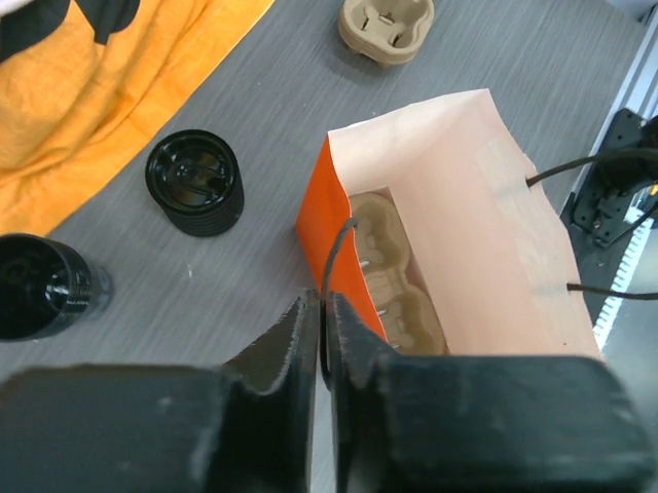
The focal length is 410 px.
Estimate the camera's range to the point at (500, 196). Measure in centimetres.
28.4
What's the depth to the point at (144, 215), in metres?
0.471
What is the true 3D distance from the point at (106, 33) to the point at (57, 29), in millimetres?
50
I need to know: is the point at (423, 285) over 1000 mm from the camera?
nope
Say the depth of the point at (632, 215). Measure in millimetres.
564
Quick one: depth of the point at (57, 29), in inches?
13.1
